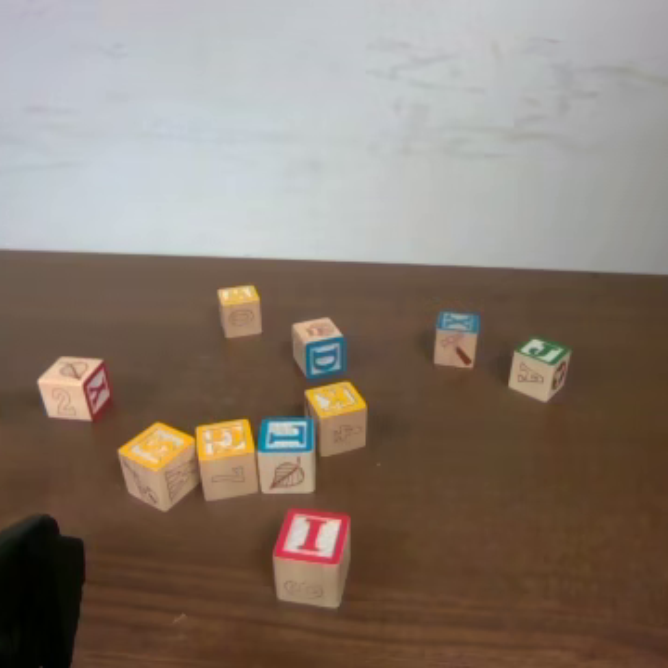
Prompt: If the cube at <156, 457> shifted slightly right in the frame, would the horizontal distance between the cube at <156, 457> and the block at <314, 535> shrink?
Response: yes

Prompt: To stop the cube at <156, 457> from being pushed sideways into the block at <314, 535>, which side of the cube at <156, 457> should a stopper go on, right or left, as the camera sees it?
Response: right

